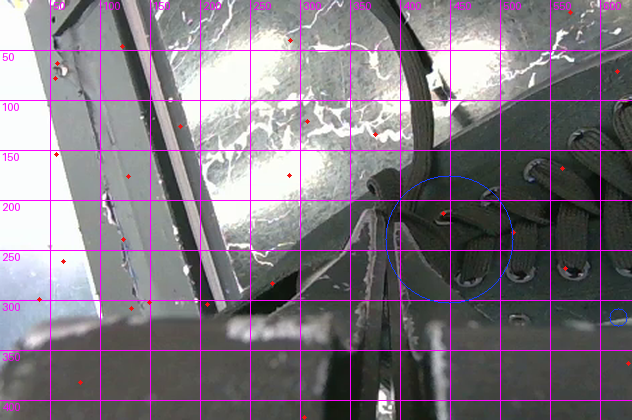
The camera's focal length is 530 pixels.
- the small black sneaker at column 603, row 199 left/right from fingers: Right: 6.4 centimetres.
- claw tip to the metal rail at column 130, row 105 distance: 29.9 centimetres.
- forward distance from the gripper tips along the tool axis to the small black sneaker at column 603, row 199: 1.0 centimetres.
